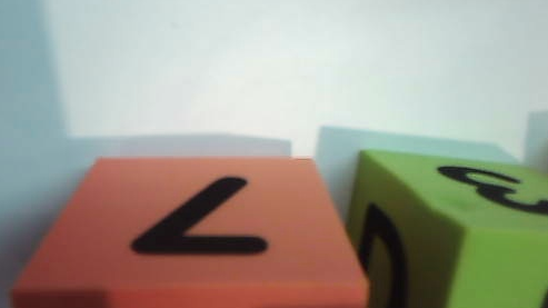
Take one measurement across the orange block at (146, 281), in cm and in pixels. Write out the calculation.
Actual size ≈ 5.0 cm
Edges: (18, 281), (366, 281)
Apparent size = 366 - 18 = 348 px
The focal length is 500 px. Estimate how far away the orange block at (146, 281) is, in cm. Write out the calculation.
Distance from the camera = focal length × actual size / apparent size = 500 × 5.0 / 348 = 7.2 cm
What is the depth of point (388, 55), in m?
0.13
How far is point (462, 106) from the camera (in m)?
0.14
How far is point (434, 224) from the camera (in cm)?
9.6
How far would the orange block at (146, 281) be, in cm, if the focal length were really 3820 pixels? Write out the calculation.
Distance from the camera = focal length × actual size / apparent size = 3820 × 5.0 / 348 = 54.9 cm
